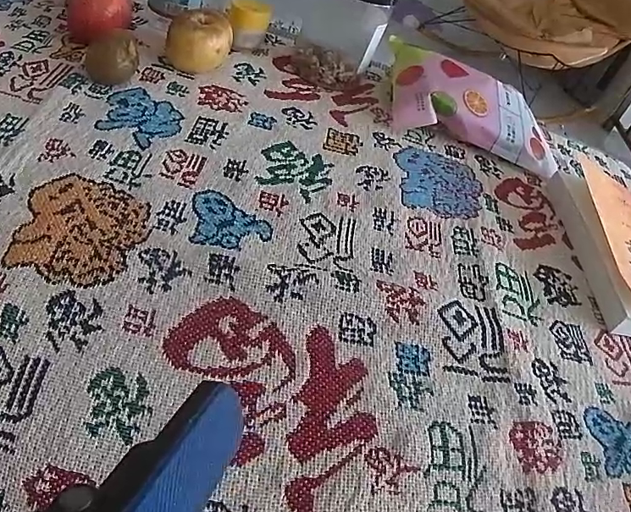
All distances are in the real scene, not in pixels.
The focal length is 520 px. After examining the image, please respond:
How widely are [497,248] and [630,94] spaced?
2.153 meters

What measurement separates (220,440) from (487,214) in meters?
0.390

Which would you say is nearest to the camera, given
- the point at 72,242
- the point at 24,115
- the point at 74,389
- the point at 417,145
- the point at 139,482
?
the point at 139,482

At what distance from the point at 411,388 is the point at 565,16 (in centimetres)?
217.7

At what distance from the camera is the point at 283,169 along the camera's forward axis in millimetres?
412

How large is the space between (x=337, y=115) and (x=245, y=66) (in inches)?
4.43

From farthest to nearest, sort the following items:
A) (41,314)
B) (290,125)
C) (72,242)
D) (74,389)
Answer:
(290,125), (72,242), (41,314), (74,389)

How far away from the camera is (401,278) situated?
36.4 cm

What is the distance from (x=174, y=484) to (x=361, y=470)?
0.189 meters

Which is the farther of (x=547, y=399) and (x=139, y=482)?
(x=547, y=399)

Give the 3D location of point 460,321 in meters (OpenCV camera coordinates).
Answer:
(0.097, 0.045, 0.342)

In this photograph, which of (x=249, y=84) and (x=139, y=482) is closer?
(x=139, y=482)

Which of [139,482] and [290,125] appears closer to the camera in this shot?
[139,482]

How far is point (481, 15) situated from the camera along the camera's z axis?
5.635ft

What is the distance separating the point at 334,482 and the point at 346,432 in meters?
0.032

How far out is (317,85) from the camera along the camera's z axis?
1.709 ft

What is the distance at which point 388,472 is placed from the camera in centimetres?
26.0

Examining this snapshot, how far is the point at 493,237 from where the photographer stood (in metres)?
0.425

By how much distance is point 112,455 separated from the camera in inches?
8.99

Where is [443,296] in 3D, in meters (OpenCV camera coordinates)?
(0.088, 0.028, 0.353)

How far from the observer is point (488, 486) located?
0.872 ft

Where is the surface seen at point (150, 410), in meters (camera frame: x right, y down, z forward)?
(-0.088, 0.077, 0.251)

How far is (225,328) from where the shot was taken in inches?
11.75
